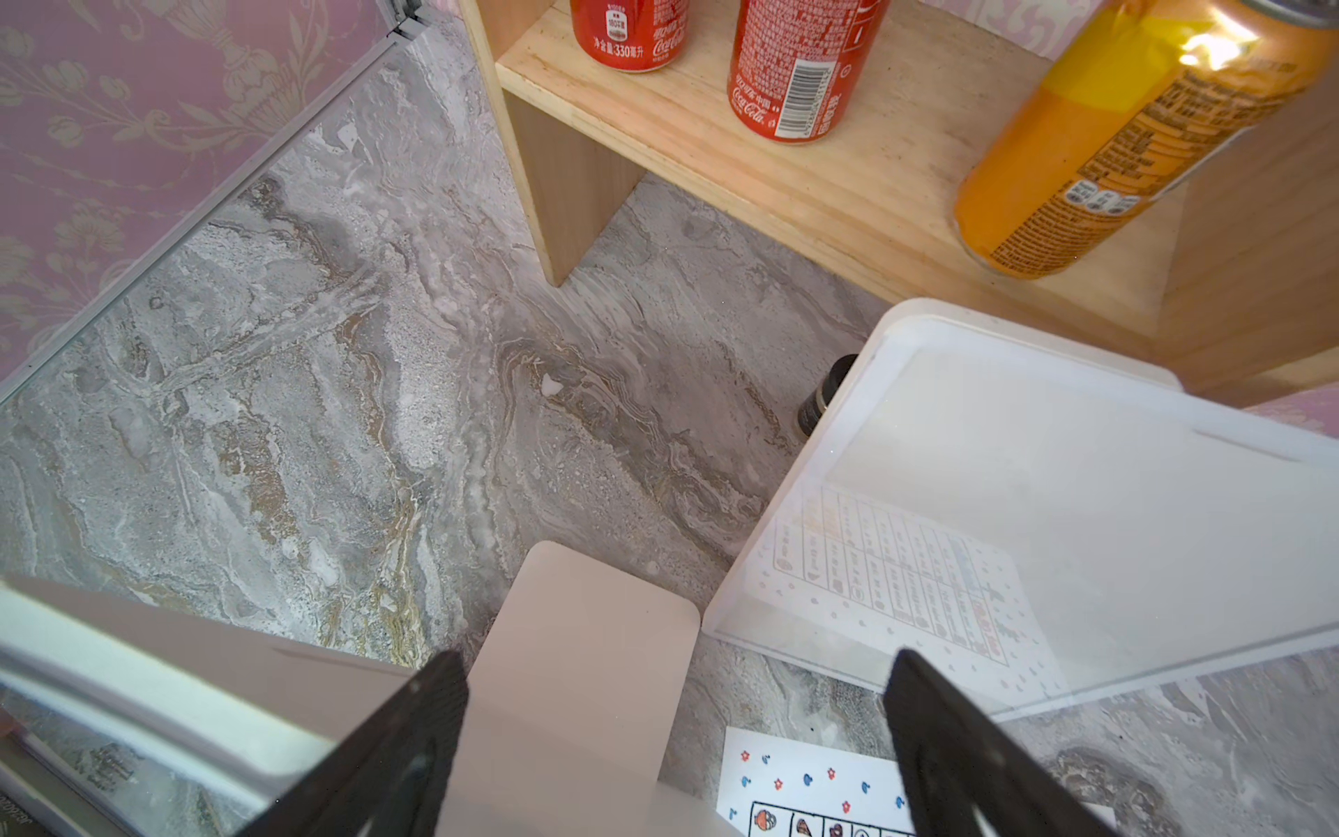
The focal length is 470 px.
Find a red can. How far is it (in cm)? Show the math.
Pixel: (802, 42)
Endpoints: (731, 71), (860, 71)
Apparent size = 860 - 731 = 129 px
Real size ≈ 6.1 cm
Distance = focal length · real size / apparent size = 470 · 6.1 / 129 = 22.2 cm
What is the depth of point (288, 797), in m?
0.061
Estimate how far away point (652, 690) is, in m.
0.351
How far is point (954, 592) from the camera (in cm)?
24.1
